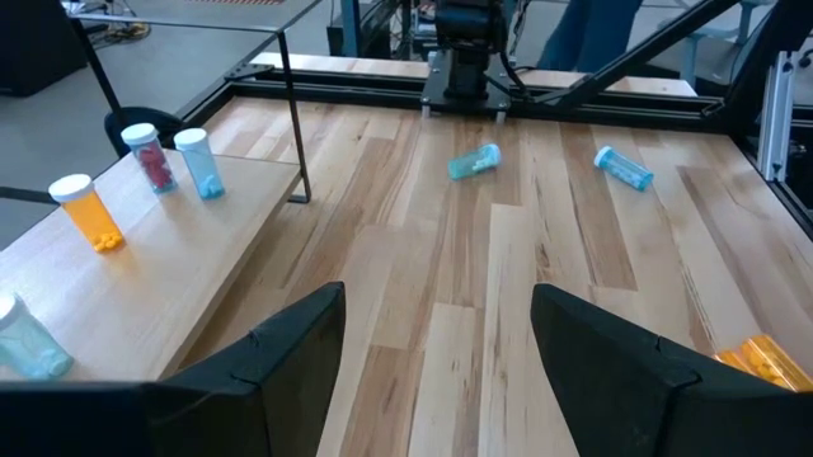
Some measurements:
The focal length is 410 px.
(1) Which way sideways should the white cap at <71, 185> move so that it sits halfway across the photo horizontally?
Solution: right
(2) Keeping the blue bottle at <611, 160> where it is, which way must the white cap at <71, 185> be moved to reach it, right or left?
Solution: right
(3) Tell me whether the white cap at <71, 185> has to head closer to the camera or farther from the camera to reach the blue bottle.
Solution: farther
